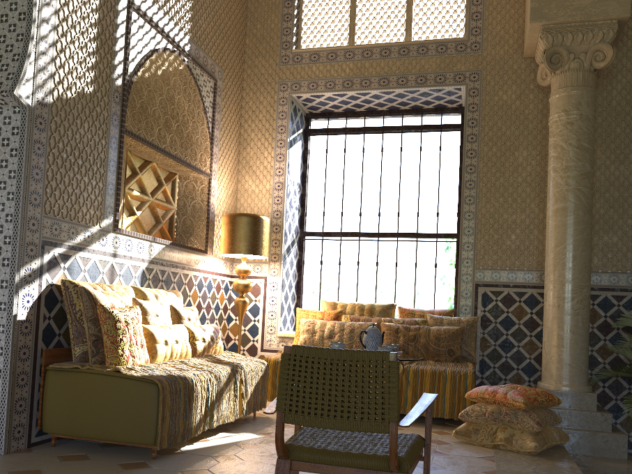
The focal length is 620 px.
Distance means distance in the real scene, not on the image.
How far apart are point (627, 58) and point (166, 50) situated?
21.3 ft

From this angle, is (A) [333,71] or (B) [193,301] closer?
(B) [193,301]

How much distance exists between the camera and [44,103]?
5834 millimetres

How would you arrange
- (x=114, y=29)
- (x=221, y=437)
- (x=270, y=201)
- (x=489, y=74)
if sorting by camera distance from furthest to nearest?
(x=270, y=201), (x=489, y=74), (x=114, y=29), (x=221, y=437)

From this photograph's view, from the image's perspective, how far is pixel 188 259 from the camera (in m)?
8.70

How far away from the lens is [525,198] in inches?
364

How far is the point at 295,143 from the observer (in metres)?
10.7

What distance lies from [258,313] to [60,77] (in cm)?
511

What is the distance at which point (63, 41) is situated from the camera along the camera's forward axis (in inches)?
241

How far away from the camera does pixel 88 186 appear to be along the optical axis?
6.47 metres

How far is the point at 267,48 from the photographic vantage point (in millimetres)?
10628

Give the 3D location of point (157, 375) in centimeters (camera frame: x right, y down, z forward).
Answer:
(-145, 126, 554)

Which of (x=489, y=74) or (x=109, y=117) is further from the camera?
(x=489, y=74)

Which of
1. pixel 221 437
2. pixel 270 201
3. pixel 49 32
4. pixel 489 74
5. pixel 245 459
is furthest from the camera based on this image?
pixel 270 201

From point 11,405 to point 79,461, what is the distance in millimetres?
825

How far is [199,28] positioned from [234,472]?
6441 millimetres

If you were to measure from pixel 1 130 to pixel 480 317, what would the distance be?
672 centimetres

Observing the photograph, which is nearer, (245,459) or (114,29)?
(245,459)

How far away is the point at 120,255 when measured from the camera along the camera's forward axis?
704 centimetres

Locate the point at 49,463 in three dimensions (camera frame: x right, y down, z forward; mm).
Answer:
(-2251, 1909, 5039)

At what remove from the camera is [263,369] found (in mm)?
7790

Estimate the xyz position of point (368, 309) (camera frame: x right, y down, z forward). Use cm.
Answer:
(81, 110, 935)

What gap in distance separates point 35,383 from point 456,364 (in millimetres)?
5255
